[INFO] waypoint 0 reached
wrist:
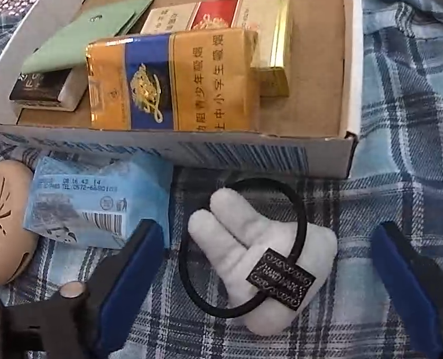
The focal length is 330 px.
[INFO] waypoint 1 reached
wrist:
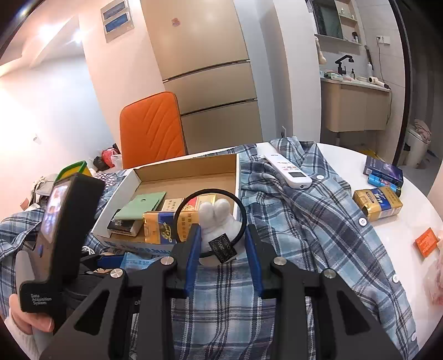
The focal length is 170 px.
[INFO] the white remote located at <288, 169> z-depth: 10.4 inches
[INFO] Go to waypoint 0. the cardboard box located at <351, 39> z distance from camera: 4.4 inches
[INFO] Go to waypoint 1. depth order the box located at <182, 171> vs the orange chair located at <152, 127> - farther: the orange chair
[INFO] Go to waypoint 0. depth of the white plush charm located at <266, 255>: 4.2 inches
